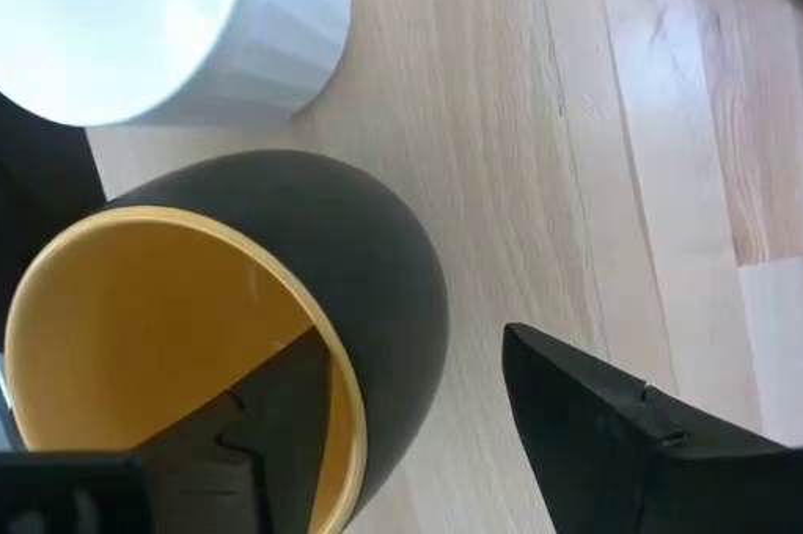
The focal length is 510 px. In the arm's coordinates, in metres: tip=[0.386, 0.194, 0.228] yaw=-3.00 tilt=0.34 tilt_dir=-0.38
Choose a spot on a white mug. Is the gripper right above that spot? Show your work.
White mug: pixel (93, 73)
Where the gripper would land: (464, 259)
Gap right in the picture ≈ -0.081 m
Gap up in the picture ≈ 0.058 m
Picture right, in the arm's axes = (cos(yaw), sin(yaw)) = (cos(-3.00), sin(-3.00)) = (-0.990, -0.141)
Picture up, in the arm's axes = (-sin(yaw), cos(yaw)) = (0.141, -0.990)
Move = gap right × picture right + gap up × picture up = -0.081 × (-0.990, -0.141) + 0.058 × (0.141, -0.990) = (0.088, -0.046) m
Target = tip + move = (0.386, 0.194) + (0.088, -0.046) = (0.474, 0.148) m
Length of the move = √(0.088² + (-0.046)²) = 0.099 m
Lined up (within 0.02 m)? 0.099 ≥ 0.02, so no
